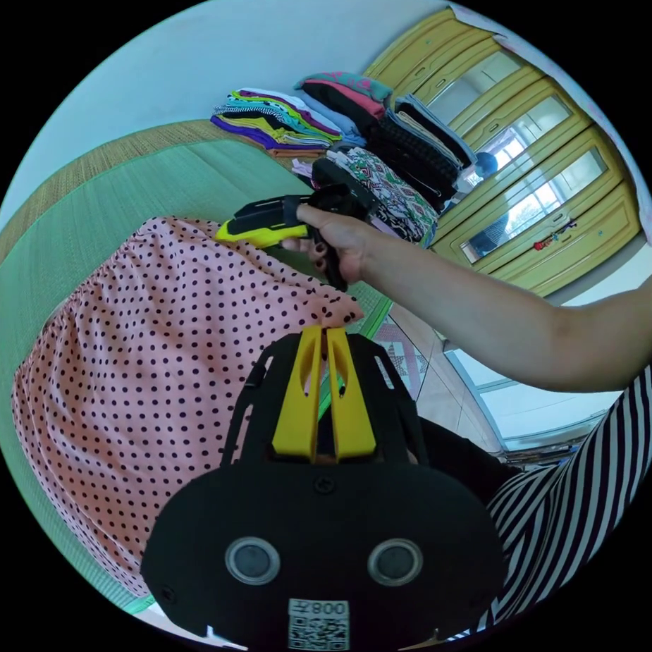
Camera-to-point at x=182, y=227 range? 268 mm
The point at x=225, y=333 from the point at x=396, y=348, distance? 1373 mm
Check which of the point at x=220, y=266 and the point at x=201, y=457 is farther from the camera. The point at x=220, y=266
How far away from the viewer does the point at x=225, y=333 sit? 248 mm
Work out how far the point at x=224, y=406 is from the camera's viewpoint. 207 mm
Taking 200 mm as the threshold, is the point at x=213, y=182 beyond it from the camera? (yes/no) Yes
